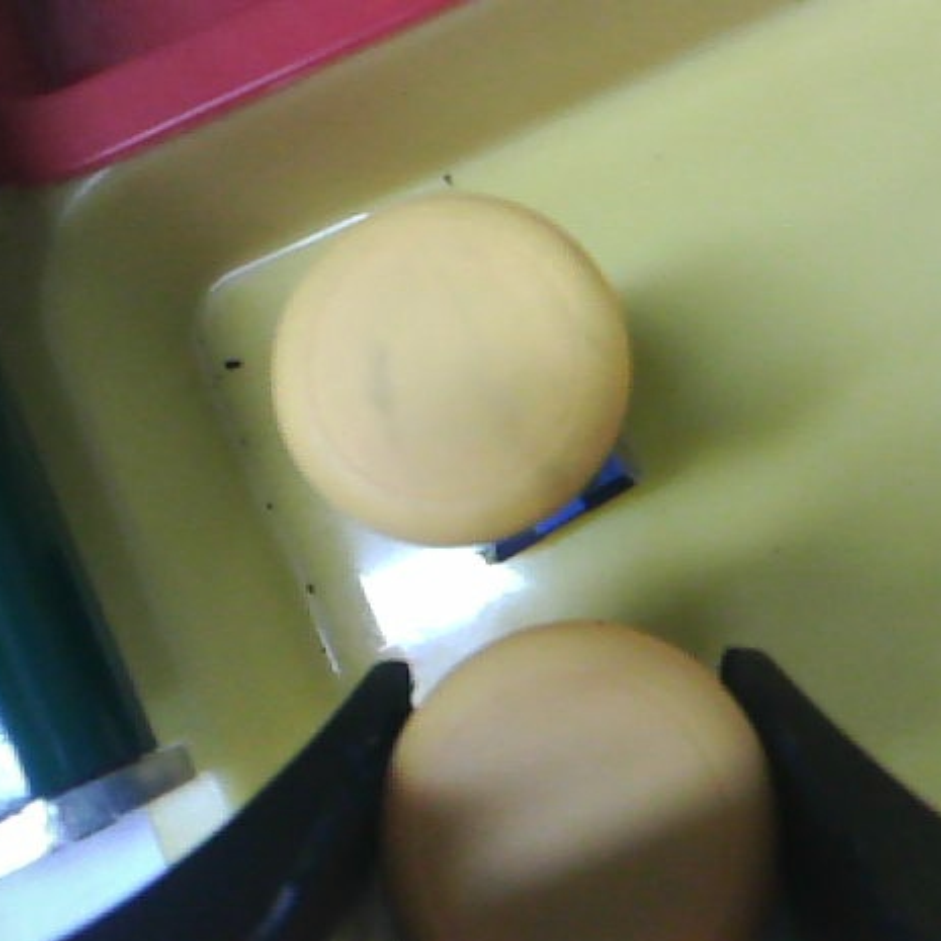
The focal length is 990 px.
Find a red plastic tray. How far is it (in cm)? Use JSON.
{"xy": [27, 59], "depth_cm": 18.4}
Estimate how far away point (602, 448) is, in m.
0.105
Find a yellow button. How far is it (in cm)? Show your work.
Position in the image: (454, 363)
Opposite edges: (342, 509), (563, 233)
Apparent span = √((563 − 342)² + (509 − 233)²) = 354 px
Real span ≈ 3.7 cm
Distance from the camera = focal length × real span ÷ apparent span = 990 × 3.7 ÷ 354 = 10.3 cm
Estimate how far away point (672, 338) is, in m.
0.176
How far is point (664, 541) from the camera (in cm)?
17.3
